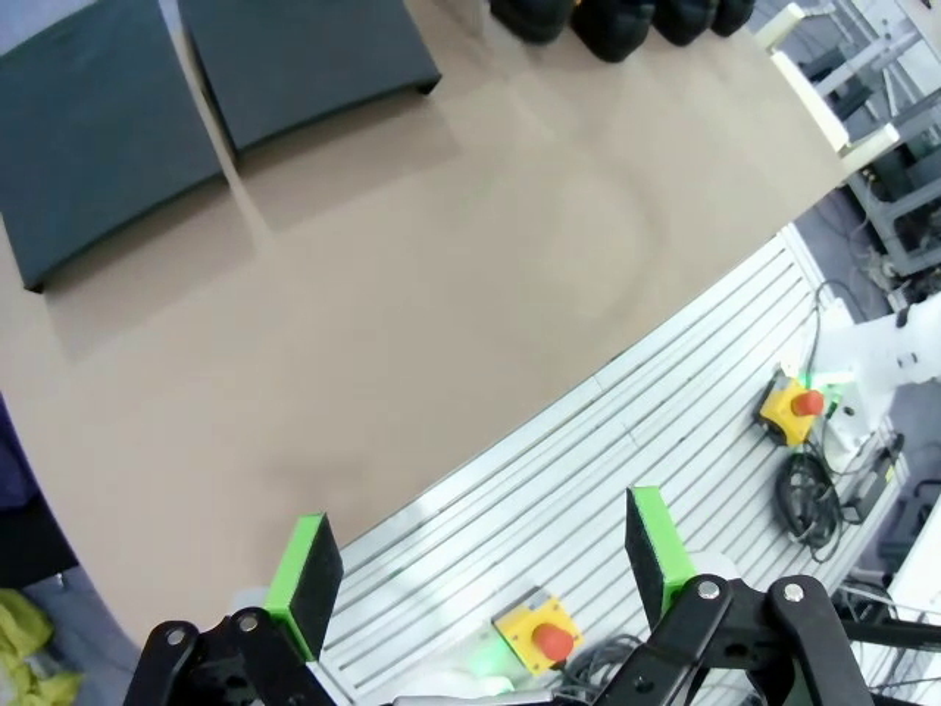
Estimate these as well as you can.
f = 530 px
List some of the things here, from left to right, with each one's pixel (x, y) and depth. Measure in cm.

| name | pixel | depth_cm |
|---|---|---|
| dark gray box | [102, 127] | 36.0 |
| dark gray box | [269, 68] | 41.9 |
| black coiled cable | [807, 503] | 70.9 |
| black power adapter | [875, 480] | 75.4 |

